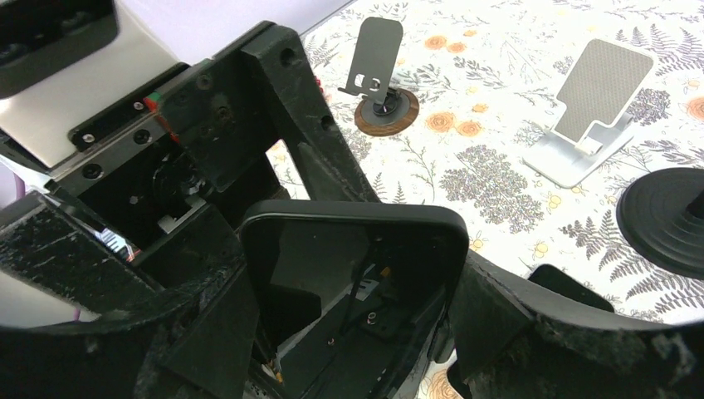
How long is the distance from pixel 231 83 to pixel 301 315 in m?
0.093

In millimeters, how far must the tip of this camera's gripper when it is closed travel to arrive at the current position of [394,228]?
48

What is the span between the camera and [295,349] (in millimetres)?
132

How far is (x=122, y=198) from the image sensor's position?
5.38 inches

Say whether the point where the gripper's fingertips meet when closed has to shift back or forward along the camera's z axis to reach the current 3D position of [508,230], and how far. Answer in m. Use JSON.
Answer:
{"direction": "forward", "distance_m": 0.225}

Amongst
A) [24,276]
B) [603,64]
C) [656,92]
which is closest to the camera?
[24,276]

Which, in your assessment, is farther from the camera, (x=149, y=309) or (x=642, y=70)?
(x=642, y=70)

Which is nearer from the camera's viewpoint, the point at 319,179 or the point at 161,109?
the point at 161,109

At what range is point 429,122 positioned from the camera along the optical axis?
48.9 cm

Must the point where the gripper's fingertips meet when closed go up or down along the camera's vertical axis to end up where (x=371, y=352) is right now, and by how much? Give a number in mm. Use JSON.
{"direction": "down", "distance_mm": 36}

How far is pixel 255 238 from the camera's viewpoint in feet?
0.354

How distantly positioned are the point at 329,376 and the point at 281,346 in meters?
0.022

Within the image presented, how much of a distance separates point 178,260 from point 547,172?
0.378 m

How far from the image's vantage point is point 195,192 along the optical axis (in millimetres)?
160

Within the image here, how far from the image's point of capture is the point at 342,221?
0.103m

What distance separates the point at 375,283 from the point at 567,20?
0.595 m

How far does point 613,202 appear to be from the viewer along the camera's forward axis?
0.361 meters

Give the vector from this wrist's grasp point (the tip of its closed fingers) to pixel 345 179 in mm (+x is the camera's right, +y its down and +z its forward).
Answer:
(-3, -29, 9)

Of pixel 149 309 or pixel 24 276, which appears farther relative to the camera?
pixel 24 276

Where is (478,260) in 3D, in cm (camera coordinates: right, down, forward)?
(3.9, 1.8, 11.4)

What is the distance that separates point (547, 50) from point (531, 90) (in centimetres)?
8.4

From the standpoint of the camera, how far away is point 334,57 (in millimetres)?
638

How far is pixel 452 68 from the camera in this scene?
0.537 m

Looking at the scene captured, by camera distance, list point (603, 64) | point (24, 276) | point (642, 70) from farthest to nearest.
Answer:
1. point (603, 64)
2. point (642, 70)
3. point (24, 276)

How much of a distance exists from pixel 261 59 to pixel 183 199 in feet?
0.230

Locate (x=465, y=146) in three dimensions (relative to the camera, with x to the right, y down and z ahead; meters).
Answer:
(0.138, -0.071, 0.450)

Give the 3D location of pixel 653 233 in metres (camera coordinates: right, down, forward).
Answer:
(0.270, 0.027, 0.322)
